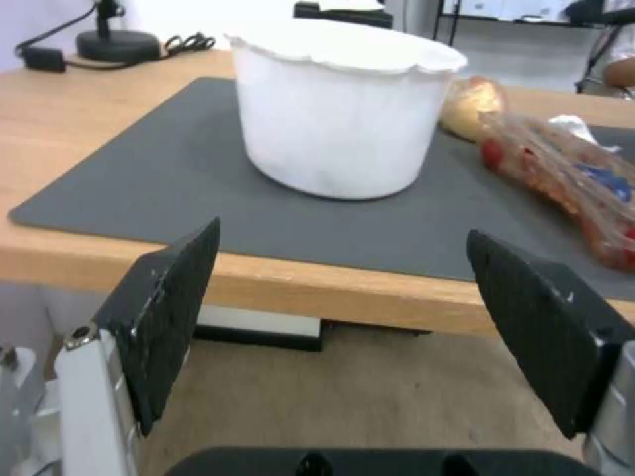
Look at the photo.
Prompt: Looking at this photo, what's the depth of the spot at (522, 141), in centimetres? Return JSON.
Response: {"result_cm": 32.9}

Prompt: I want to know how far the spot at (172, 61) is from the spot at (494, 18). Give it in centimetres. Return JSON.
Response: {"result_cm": 271.1}

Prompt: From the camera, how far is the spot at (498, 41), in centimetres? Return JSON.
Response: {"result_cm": 268.4}

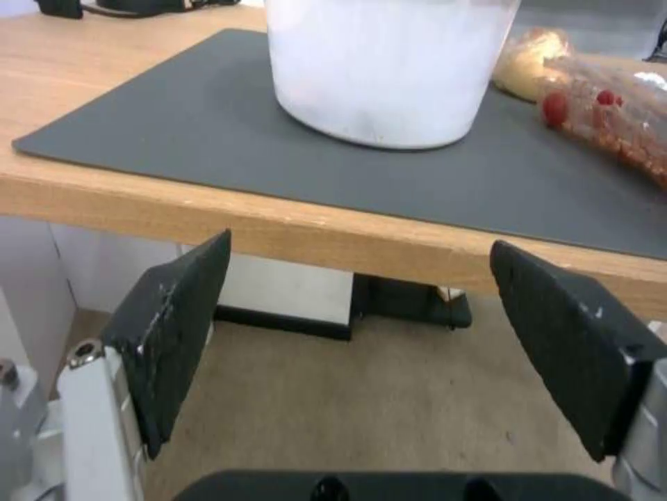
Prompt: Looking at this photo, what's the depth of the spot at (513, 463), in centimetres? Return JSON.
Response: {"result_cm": 91.9}

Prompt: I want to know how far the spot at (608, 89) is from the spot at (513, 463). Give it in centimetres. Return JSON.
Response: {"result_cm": 87.0}

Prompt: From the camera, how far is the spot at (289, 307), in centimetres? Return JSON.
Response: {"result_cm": 113.9}

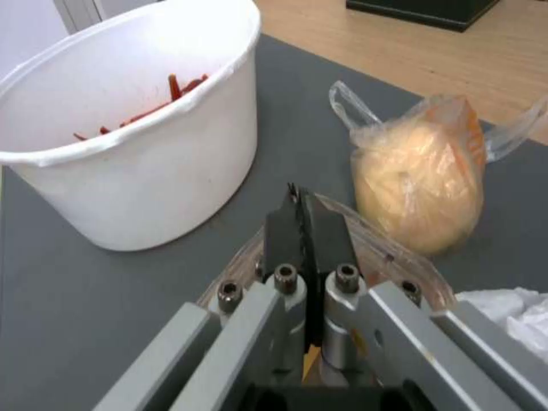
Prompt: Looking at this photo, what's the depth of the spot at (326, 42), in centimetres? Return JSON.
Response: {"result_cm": 42.5}

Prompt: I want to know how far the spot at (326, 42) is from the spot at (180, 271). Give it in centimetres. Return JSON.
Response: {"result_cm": 34.5}

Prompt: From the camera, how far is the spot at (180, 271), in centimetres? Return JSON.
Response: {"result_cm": 21.1}

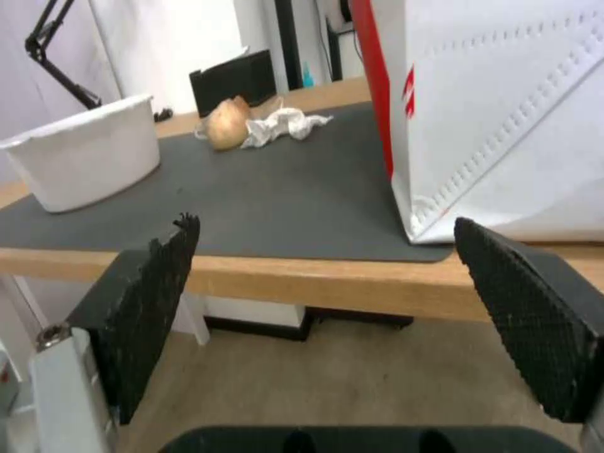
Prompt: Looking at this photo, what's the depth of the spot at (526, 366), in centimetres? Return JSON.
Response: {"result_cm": 8.5}

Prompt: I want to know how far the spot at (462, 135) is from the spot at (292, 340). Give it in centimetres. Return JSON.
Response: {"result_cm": 112.7}

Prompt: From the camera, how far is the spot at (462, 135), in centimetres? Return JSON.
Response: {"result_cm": 18.0}

